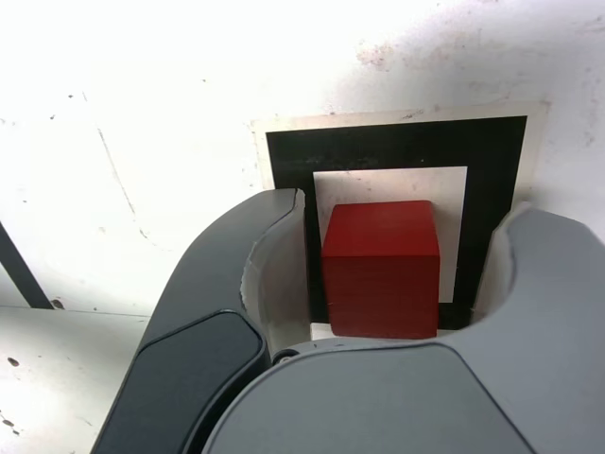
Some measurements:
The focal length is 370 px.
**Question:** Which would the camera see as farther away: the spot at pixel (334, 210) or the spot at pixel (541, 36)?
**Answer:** the spot at pixel (334, 210)

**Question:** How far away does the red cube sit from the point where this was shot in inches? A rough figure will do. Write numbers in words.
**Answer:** five inches

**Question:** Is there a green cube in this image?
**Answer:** no

